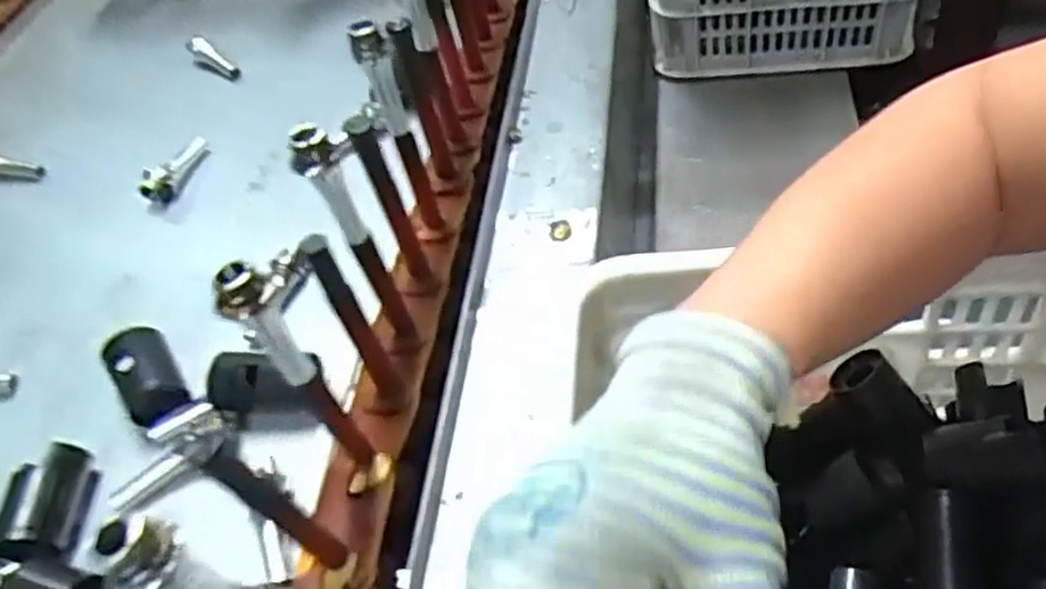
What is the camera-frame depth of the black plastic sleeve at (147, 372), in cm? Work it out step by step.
Opposite edges: (122, 330), (165, 420)
True span across the line of sight: about 7.1 cm
Span in pixels = sqrt((165 - 122)^2 + (420 - 330)^2) = 100 px
Focal length: about 770 px
Depth = focal length * true span / span in pixels = 770 * 7.1 / 100 = 54.7 cm
